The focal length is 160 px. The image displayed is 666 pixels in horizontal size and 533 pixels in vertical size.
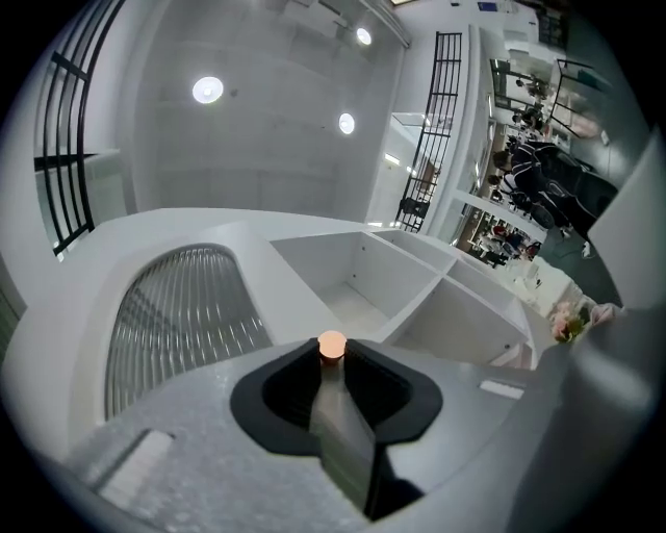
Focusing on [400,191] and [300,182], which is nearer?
[300,182]

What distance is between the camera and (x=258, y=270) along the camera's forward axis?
18.3cm

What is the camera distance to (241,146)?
118.91 inches

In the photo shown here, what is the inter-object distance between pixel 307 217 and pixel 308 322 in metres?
1.579

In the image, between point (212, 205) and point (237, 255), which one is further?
point (212, 205)

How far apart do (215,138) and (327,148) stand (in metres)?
3.031

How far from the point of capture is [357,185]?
4960mm

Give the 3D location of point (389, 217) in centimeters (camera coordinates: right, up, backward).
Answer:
(226.4, 183.2, -575.3)

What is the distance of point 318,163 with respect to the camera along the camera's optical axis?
4.256m

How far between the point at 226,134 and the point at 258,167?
1.157 metres

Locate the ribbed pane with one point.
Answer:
(183, 319)

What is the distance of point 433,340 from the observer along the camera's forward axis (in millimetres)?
432

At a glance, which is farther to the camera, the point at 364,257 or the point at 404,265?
the point at 364,257

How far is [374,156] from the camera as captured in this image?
4.452 metres

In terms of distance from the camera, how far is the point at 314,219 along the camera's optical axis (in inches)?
62.54

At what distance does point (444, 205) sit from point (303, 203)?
13.089 feet

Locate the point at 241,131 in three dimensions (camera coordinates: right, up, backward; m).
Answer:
(-2.152, 3.206, -2.820)

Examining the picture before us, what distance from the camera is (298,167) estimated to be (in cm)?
403.9
